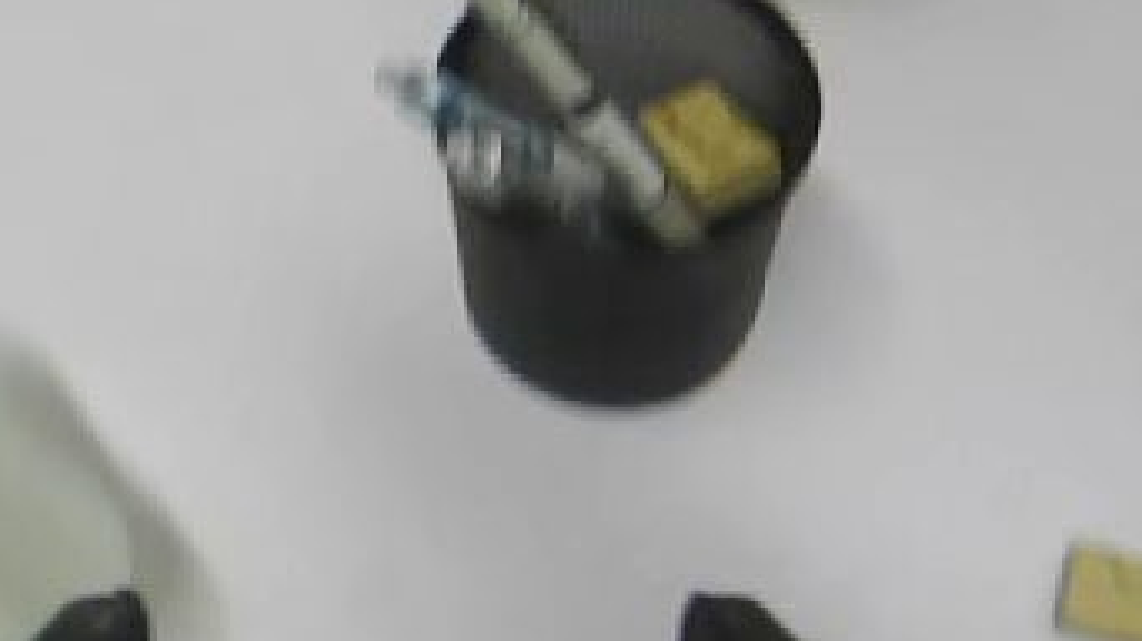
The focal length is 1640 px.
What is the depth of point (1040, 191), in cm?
44.0
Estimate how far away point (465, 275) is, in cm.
41.1
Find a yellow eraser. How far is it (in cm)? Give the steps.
Location: (719, 151)
Endpoints: (684, 91), (747, 201)
Apparent span = √((747 − 684)² + (201 − 91)²) = 127 px
Physical span ≈ 3.0 cm
Distance = focal length × physical span ÷ apparent span = 1640 × 3.0 ÷ 127 = 38.7 cm
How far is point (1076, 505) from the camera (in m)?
0.41
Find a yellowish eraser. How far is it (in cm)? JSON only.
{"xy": [1120, 599], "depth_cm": 39.0}
